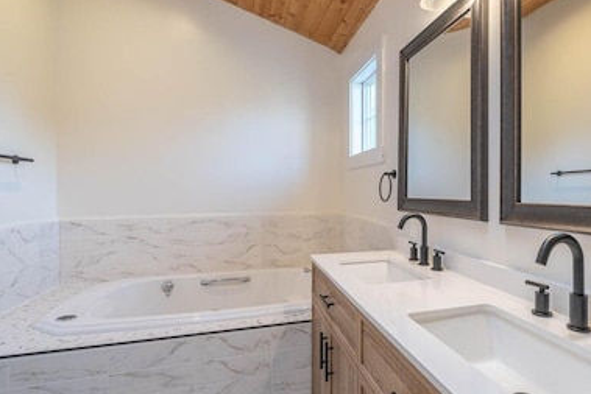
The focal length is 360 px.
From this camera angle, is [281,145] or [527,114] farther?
[281,145]

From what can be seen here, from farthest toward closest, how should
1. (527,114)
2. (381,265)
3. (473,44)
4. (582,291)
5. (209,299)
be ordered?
(209,299)
(381,265)
(473,44)
(527,114)
(582,291)

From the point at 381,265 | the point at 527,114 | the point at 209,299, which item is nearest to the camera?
the point at 527,114

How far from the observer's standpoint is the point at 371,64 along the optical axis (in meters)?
2.32

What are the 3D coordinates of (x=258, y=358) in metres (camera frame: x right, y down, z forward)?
(-0.15, 0.79, 1.85)

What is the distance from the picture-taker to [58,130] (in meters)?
2.85

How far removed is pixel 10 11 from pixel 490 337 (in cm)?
288

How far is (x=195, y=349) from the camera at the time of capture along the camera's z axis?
182 centimetres

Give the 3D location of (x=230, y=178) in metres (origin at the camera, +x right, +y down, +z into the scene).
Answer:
(-0.47, -0.15, 3.04)

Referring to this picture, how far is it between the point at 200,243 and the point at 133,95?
1.18m

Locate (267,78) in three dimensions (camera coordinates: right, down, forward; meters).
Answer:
(-0.18, -0.98, 3.06)

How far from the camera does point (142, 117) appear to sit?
9.63 ft

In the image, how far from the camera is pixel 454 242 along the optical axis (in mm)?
1363

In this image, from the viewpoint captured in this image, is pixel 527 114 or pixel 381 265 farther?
pixel 381 265

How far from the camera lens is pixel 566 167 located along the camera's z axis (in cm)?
84

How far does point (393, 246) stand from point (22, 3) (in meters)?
2.57

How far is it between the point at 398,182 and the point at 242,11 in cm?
206

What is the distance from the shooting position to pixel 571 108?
83 cm

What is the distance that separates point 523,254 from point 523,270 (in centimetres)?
5

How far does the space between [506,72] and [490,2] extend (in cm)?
29

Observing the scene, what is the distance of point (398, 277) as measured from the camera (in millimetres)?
1551

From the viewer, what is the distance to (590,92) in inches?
30.9

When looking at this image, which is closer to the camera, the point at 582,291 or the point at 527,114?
the point at 582,291
